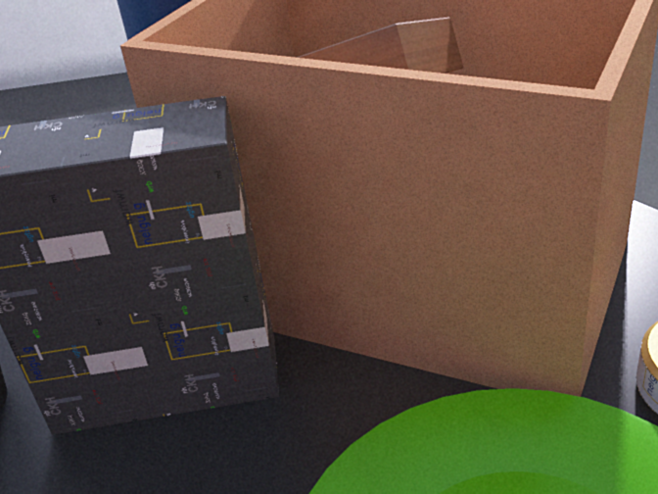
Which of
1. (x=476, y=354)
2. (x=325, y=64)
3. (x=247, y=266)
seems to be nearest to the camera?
(x=325, y=64)

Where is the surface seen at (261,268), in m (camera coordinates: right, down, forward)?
(-0.047, 0.015, 0.572)

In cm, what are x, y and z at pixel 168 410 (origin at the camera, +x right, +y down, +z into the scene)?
(-10.8, 11.0, 54.8)

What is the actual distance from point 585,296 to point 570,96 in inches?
4.98

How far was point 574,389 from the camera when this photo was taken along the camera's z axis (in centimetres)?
50.7

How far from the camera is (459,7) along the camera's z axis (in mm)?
596

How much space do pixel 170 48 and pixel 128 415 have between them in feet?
0.794

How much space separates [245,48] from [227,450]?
29.9 centimetres

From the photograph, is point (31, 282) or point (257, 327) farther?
point (257, 327)

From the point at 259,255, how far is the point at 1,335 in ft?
0.752

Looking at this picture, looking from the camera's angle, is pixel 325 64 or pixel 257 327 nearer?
pixel 325 64

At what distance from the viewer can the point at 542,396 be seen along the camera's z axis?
506 millimetres

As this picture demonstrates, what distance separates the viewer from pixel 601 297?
53.2 centimetres

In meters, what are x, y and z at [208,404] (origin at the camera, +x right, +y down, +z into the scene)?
(-0.082, 0.107, 0.549)

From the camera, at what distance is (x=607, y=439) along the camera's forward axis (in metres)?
0.477

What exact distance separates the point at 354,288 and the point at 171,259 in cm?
12.9

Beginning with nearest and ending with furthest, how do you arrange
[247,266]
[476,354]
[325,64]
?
[325,64] < [247,266] < [476,354]

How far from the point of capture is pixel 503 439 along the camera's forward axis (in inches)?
19.28

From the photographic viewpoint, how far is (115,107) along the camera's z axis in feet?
9.271

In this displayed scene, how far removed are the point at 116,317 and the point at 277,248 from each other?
117 mm

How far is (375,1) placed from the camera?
62.5 centimetres

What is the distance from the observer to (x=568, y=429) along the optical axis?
0.487 m

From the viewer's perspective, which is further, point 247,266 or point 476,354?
point 476,354
